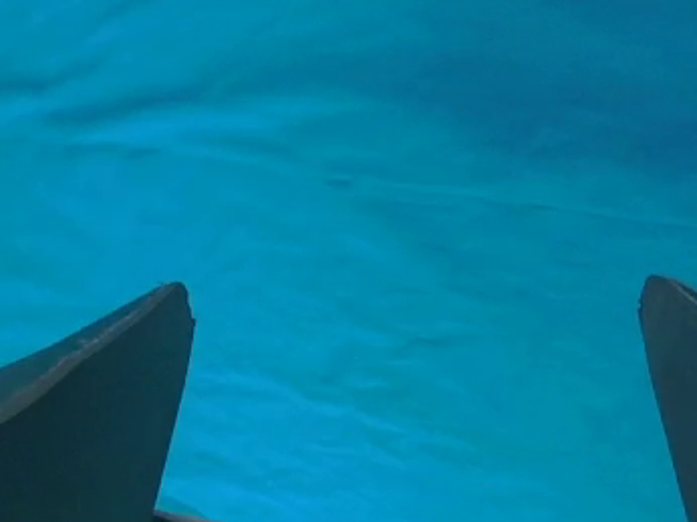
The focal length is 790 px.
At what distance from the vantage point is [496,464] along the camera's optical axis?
326 mm

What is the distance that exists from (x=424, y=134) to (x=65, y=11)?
143 millimetres

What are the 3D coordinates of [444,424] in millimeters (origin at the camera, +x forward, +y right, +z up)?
(328, 40, -67)

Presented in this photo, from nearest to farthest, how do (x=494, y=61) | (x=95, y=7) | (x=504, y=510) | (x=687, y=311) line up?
(x=687, y=311) → (x=494, y=61) → (x=95, y=7) → (x=504, y=510)

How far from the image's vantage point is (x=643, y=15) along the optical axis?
0.666ft

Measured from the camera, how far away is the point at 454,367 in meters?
0.311

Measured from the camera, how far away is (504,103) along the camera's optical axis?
0.782 feet

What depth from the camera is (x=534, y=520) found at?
333mm

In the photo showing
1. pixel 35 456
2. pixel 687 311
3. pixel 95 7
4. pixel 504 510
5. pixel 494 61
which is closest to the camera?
pixel 35 456

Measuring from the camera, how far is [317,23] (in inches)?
10.05

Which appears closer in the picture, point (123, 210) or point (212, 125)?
point (212, 125)

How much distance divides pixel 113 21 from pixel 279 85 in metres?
0.067

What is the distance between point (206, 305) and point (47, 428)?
9.88 inches

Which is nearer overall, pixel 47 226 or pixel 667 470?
pixel 667 470

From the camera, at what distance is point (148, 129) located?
31.0 centimetres

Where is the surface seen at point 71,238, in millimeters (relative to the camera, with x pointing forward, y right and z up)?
(362, -122, 11)

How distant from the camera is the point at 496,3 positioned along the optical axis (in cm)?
22.2

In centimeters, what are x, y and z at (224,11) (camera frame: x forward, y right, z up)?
(26.8, -4.2, 8.5)

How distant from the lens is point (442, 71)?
9.58 inches

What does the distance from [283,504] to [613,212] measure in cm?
23.4

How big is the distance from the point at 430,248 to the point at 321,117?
6.1 centimetres

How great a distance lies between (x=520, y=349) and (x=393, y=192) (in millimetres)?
76
